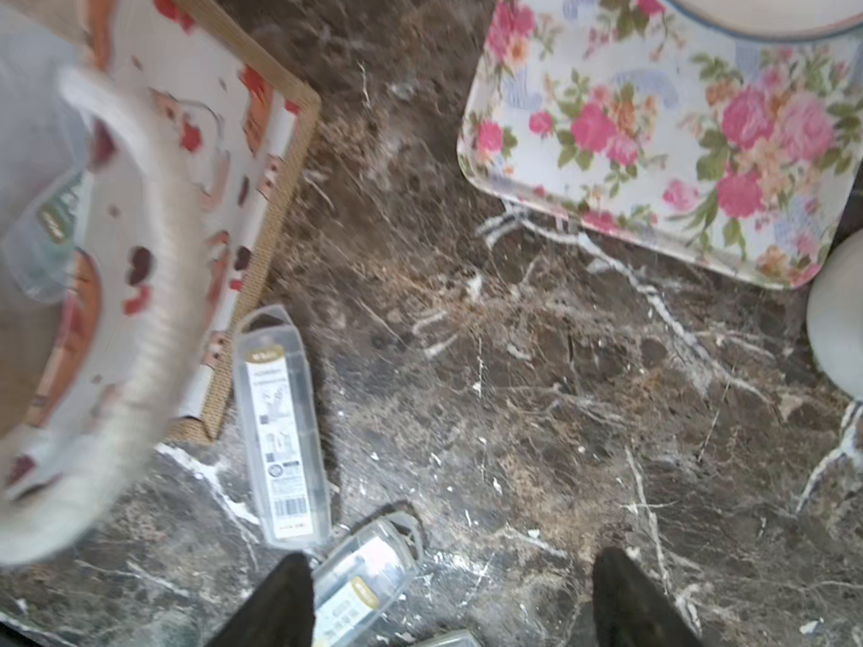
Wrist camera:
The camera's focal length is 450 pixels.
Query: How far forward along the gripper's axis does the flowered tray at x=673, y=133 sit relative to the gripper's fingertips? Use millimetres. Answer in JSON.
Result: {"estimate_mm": 217}
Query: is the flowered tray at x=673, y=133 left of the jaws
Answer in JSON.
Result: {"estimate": false}
